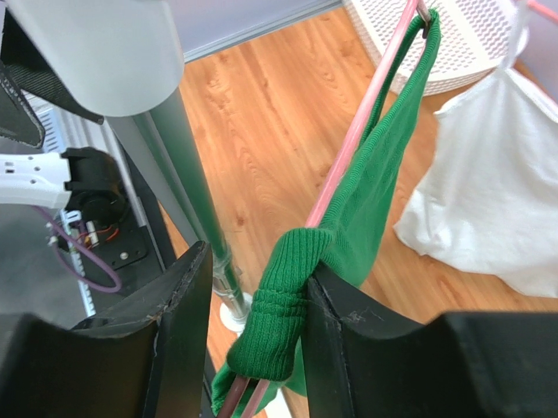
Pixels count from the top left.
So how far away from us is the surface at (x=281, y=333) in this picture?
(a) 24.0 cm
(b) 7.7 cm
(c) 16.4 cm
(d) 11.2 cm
(d)

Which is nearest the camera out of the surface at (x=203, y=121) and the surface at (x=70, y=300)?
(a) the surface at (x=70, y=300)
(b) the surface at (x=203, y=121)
(a)

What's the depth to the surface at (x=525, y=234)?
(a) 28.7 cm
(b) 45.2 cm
(b)

